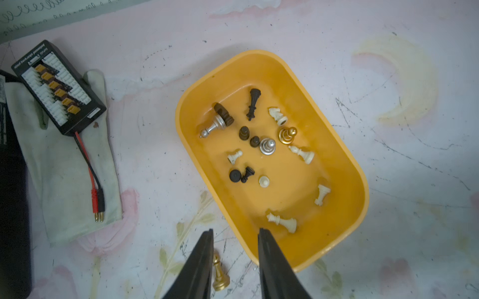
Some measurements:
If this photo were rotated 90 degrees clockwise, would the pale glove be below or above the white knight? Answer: above
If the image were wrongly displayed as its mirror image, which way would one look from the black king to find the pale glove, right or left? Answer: right
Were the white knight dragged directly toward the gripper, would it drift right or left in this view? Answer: left
